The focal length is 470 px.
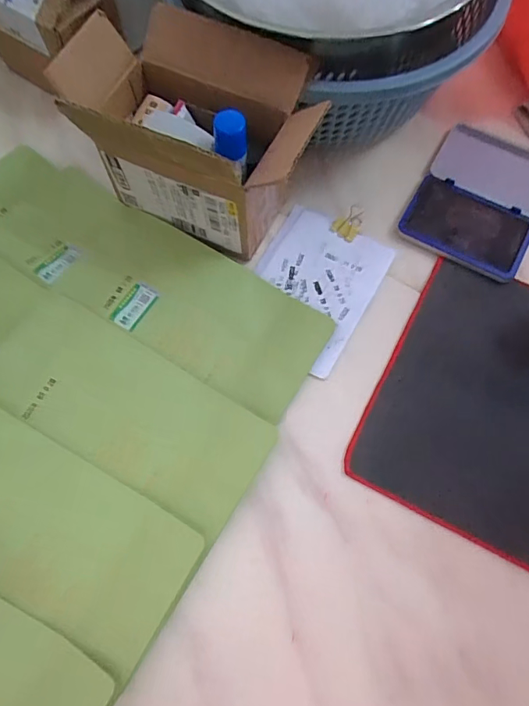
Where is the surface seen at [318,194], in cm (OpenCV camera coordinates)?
(5.8, -16.9, 51.0)

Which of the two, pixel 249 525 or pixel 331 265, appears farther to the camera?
pixel 331 265

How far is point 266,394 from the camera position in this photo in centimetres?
41.6

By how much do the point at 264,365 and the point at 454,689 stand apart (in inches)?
11.37

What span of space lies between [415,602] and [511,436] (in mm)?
165

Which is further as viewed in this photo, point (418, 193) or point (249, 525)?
point (418, 193)

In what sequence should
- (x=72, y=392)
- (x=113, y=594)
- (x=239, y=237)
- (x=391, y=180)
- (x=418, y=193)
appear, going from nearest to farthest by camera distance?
1. (x=113, y=594)
2. (x=72, y=392)
3. (x=239, y=237)
4. (x=418, y=193)
5. (x=391, y=180)

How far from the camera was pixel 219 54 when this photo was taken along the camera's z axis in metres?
0.41

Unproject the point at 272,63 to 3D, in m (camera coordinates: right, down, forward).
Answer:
(0.007, -0.239, 0.398)

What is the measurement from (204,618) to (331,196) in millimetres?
424

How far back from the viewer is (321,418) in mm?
411

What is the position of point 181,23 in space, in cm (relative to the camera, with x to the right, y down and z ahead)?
(-6.9, -27.5, 40.2)

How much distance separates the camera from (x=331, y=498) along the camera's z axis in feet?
1.28

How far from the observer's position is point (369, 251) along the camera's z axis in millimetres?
473

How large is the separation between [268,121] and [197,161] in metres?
0.11

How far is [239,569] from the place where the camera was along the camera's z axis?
14.52 inches

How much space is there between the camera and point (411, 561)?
374mm

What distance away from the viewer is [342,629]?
1.184 ft

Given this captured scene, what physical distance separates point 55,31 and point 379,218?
14.70 inches

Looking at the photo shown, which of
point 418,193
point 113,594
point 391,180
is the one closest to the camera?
point 113,594

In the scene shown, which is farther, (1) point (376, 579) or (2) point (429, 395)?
(2) point (429, 395)

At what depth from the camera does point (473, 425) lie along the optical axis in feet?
1.38

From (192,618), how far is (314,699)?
0.350 feet
